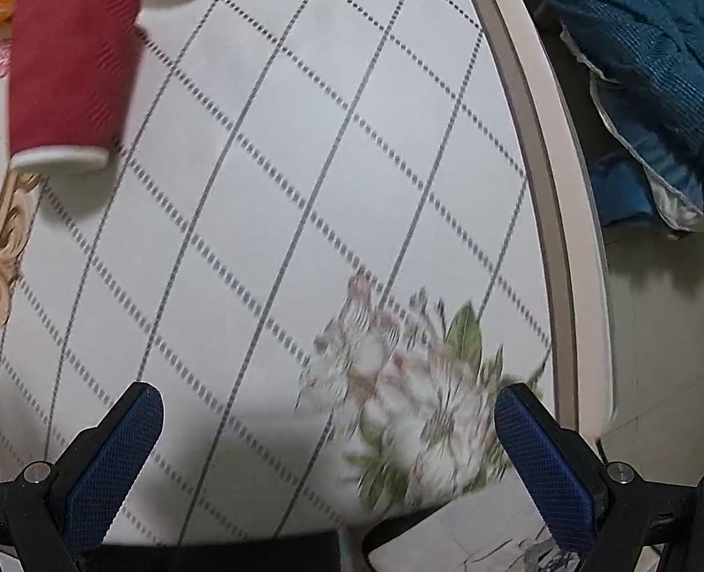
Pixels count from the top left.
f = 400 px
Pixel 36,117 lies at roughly 6 inches from the camera.
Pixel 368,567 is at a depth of 22 inches.
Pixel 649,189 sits 27 inches from the camera.
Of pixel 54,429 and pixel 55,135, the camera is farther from pixel 54,429.
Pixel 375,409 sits 9 inches from the camera.
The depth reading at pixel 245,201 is 8 inches.
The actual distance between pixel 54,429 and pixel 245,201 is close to 8 inches.
